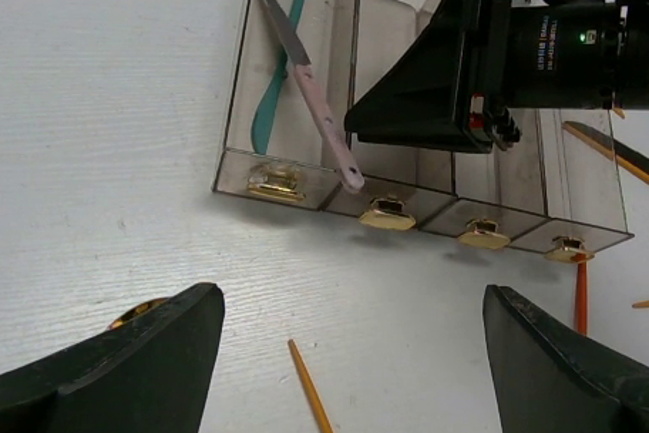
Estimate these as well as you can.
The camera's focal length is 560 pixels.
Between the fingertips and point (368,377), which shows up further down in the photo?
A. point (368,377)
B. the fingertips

A

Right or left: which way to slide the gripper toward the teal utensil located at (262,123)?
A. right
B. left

B

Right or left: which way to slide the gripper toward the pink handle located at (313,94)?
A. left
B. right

A

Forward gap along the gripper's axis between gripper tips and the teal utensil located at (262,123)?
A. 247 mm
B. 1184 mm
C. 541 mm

A

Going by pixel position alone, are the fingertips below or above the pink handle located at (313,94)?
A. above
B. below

B

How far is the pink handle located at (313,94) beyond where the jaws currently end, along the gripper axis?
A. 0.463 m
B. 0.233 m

B

